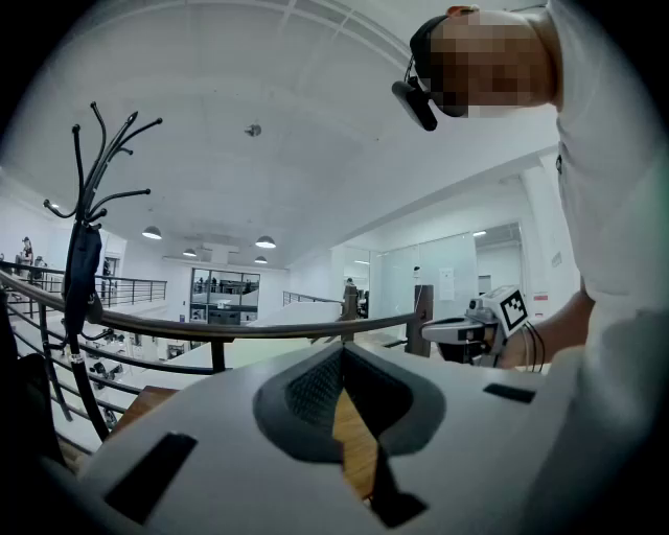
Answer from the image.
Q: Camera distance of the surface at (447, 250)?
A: ~287.7 centimetres
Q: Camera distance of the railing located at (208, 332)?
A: ~57.2 centimetres
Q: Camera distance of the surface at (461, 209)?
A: ~261.8 centimetres
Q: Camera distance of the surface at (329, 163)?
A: ~277.4 centimetres
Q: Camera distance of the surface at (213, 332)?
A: ~58.4 centimetres
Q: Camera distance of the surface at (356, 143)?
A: ~228.9 centimetres
